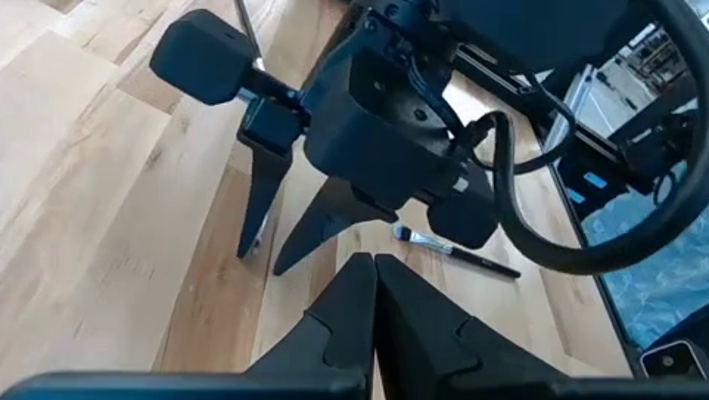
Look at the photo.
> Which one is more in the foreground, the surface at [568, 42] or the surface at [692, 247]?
surface at [568, 42]
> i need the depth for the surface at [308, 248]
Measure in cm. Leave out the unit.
26.8
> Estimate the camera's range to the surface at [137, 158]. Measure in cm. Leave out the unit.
27.2
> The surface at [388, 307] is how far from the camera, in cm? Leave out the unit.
8.6
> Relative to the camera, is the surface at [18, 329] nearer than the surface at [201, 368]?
yep
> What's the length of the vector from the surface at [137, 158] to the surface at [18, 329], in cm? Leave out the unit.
11.5
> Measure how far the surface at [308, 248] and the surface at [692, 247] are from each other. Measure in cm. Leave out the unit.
246.6
